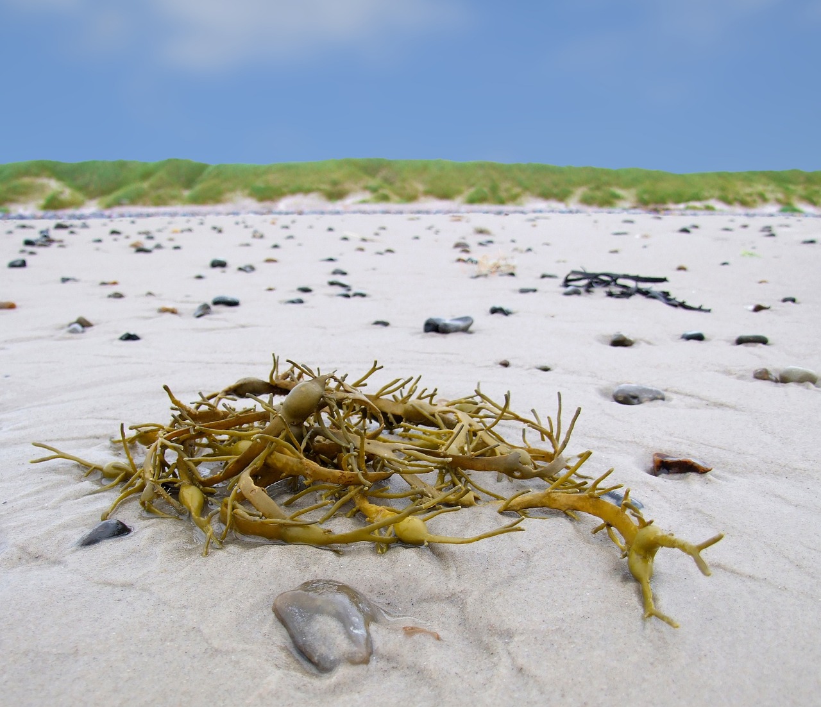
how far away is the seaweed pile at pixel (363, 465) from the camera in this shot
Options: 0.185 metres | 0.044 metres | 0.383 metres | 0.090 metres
0.383 metres
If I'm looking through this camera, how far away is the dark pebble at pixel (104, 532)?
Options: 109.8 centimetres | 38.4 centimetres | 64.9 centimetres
38.4 centimetres
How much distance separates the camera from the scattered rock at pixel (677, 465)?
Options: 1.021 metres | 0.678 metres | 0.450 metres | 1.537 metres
0.450 metres
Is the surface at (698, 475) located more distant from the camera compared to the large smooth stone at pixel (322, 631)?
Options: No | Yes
Yes
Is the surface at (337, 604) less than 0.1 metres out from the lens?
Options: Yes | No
No
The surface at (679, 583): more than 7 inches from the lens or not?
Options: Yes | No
Yes
